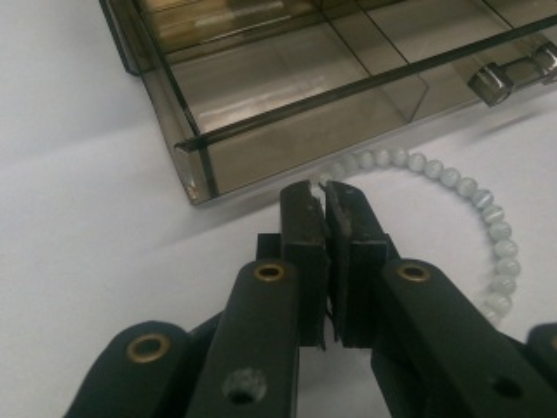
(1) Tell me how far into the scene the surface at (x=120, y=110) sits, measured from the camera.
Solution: About 13.6 cm from the camera.
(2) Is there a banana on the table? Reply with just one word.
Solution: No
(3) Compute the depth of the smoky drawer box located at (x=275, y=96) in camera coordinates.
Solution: About 14.0 cm.
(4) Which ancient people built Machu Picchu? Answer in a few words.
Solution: The Inca
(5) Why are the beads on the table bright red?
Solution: The beads aren't bright red; they're a pale whitish grey.
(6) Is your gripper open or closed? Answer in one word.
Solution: Closed
